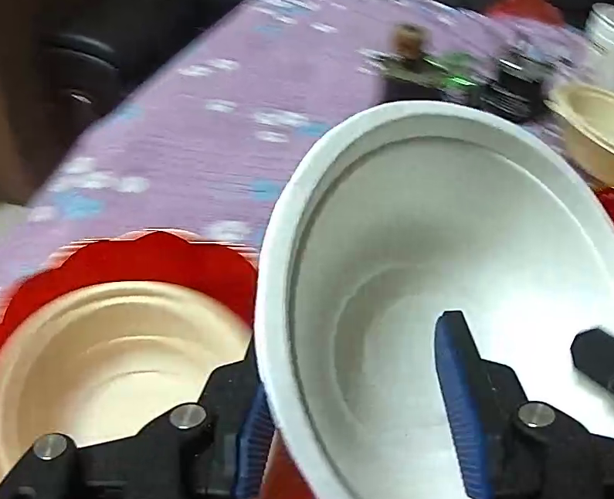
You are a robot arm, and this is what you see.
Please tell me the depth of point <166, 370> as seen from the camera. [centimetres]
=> 26 cm.
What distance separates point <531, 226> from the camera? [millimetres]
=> 170 mm.
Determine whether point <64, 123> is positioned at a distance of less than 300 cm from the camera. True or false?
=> True.
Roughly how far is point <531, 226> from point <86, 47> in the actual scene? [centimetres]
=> 132 cm.
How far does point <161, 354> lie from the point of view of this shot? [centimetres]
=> 26 cm.
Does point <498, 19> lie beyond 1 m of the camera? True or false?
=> False.
